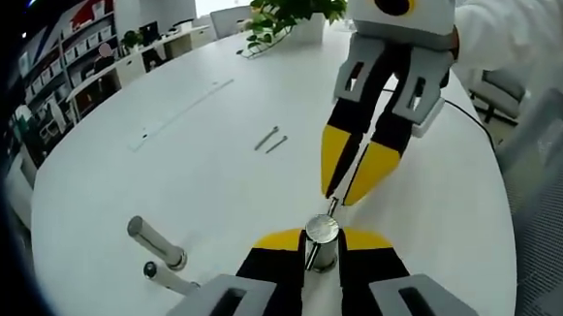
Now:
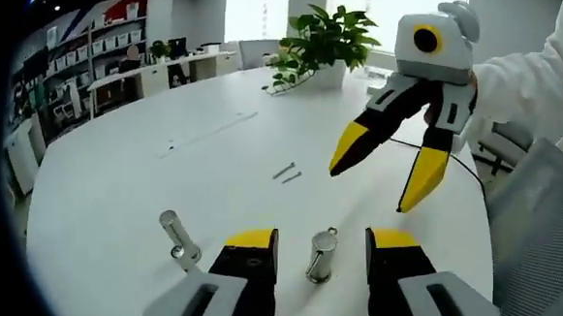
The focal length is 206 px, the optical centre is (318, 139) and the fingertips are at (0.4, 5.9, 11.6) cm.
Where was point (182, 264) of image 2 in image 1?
[160, 280]
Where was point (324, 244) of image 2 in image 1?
[321, 233]
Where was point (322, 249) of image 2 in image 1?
[319, 241]
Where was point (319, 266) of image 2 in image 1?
[320, 256]
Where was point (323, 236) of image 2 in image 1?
[319, 221]
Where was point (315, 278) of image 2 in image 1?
[318, 268]
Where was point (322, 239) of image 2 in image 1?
[318, 226]
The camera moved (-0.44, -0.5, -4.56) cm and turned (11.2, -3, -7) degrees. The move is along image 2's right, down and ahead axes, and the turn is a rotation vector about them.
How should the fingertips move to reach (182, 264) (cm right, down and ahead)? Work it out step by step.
Same point in image 1: (160, 280)
Lens distortion: too large to triangulate
Depth ~ 11.3 cm
Right of the camera ~ -10.7 cm
Down from the camera ~ 9.8 cm
Offset = (right, down, depth) - fingertips = (-10.7, 9.8, 11.3) - (0.4, 5.9, 11.6) = (-11.1, 3.9, -0.3) cm
If I closed now, would that point be between the fingertips? no
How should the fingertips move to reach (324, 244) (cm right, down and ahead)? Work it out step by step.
Same point in image 1: (321, 233)
Lens distortion: too large to triangulate
Depth ~ 14.3 cm
Right of the camera ~ 0.4 cm
Down from the camera ~ 8.1 cm
Offset = (right, down, depth) - fingertips = (0.4, 8.1, 14.3) - (0.4, 5.9, 11.6) = (0.0, 2.2, 2.7) cm
If I closed now, would that point be between the fingertips? no
